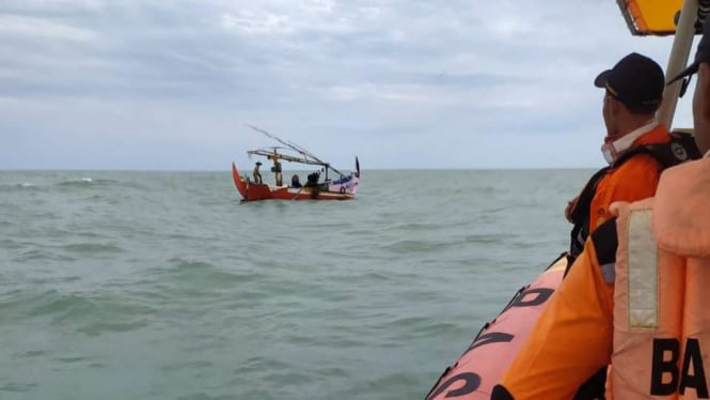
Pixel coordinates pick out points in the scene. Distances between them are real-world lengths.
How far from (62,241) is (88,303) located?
7.28 m

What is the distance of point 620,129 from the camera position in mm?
2088

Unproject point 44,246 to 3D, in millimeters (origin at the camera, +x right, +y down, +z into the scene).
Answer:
(-6177, 923, 13773)

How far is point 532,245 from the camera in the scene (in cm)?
1350

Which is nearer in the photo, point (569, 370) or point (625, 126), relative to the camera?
point (569, 370)

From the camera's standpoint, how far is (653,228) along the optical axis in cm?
107

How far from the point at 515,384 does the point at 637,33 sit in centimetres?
375

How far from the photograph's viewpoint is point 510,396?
126cm

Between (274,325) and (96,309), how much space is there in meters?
2.19

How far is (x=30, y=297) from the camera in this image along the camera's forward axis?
8.42m

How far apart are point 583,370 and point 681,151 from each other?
3.27 ft

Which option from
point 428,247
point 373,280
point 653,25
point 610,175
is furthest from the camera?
point 428,247

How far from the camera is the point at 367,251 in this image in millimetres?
13023

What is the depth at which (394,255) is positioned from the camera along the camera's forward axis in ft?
40.4

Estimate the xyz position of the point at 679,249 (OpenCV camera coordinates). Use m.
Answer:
(0.48, 0.07, 1.02)

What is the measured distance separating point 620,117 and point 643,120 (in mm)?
63

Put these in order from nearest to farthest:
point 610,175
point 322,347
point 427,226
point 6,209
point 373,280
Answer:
point 610,175, point 322,347, point 373,280, point 427,226, point 6,209

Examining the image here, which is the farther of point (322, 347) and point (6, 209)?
point (6, 209)

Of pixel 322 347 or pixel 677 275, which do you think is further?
pixel 322 347

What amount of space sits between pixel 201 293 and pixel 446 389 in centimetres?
661

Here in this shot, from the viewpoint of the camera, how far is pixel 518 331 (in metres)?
3.27

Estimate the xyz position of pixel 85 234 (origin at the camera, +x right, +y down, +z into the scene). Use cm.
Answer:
(-618, 80, 1592)

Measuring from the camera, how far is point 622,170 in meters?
1.95
